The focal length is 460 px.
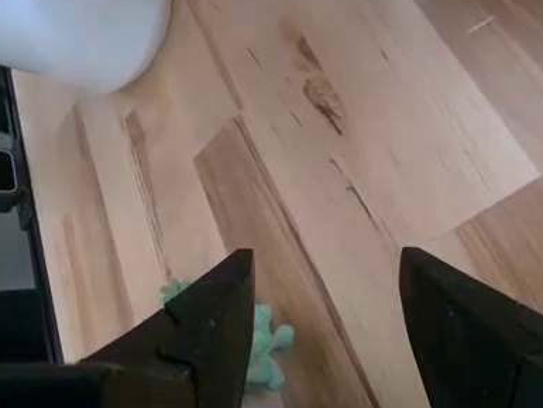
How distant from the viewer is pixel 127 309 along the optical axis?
277 millimetres

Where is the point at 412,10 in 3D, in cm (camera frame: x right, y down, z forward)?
(5.2, -7.2, 16.6)

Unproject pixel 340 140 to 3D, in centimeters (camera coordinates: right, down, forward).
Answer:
(2.8, -2.6, 18.3)

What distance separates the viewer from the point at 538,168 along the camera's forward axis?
0.443ft

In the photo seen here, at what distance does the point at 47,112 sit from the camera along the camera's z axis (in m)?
0.373

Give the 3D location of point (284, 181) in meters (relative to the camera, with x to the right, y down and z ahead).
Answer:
(0.006, -0.010, 0.201)

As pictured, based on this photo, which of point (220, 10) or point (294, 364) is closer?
point (294, 364)

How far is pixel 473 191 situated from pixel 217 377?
11.1cm

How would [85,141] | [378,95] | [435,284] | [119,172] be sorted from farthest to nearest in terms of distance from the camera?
[85,141] → [119,172] → [378,95] → [435,284]

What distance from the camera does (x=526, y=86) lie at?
138 mm

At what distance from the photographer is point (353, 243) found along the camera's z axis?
177 mm

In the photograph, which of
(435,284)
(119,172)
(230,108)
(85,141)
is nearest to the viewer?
(435,284)

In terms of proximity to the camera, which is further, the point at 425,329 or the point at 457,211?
the point at 457,211

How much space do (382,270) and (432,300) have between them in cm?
8.4

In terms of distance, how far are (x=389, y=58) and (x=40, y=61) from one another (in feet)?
0.591

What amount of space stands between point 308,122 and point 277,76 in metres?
0.030

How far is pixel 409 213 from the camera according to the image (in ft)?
0.531

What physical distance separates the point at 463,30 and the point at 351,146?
0.057m

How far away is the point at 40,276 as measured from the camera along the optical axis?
0.360m

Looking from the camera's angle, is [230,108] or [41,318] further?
[41,318]

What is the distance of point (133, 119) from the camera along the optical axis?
0.287 meters

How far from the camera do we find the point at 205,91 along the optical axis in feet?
0.794
